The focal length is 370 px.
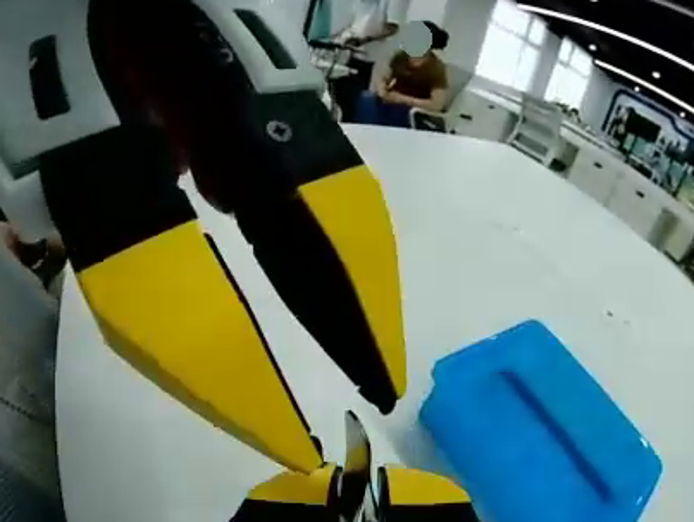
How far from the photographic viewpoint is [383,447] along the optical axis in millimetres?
207

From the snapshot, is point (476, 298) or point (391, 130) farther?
point (391, 130)

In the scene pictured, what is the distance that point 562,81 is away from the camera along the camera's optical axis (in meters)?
4.20

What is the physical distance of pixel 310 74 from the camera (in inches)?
3.11

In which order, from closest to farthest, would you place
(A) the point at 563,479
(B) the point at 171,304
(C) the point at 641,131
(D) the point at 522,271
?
(B) the point at 171,304, (A) the point at 563,479, (D) the point at 522,271, (C) the point at 641,131

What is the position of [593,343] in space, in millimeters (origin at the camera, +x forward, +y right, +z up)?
(332, 275, -88)

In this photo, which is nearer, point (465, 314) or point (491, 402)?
point (491, 402)

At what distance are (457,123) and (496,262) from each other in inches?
115.41

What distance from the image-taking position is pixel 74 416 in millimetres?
170

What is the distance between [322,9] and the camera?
152.5 cm

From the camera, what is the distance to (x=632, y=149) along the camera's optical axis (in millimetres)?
3193

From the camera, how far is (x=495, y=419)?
23.2 centimetres

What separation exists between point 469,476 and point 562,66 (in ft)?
18.96

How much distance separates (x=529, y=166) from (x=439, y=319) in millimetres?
783

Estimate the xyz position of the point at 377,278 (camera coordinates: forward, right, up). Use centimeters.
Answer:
(7.1, 0.6, -0.3)

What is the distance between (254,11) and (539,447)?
0.970 feet

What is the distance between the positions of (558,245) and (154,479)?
1.948 ft

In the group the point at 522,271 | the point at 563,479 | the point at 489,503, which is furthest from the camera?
the point at 522,271

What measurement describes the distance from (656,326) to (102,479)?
25.89 inches

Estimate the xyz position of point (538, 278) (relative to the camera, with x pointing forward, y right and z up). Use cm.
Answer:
(41.5, 24.1, -1.9)

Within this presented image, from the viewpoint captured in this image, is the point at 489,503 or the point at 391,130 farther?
the point at 391,130

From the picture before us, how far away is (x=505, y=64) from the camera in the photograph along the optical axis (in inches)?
153.92

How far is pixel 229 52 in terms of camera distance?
0.07 metres
